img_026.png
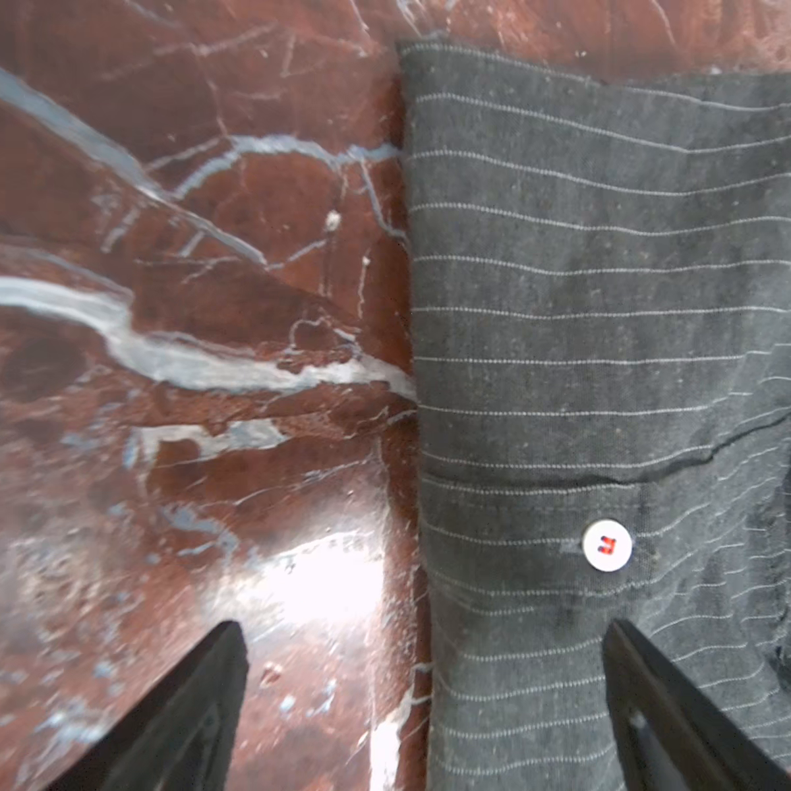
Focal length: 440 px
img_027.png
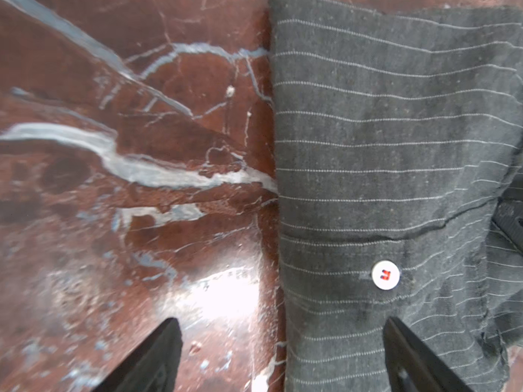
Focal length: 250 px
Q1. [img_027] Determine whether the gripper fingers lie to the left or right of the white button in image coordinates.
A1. left

